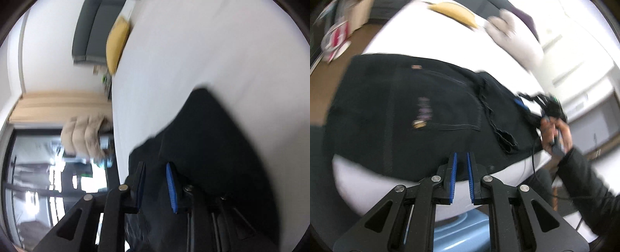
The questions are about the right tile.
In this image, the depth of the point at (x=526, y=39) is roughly 87.3 cm.
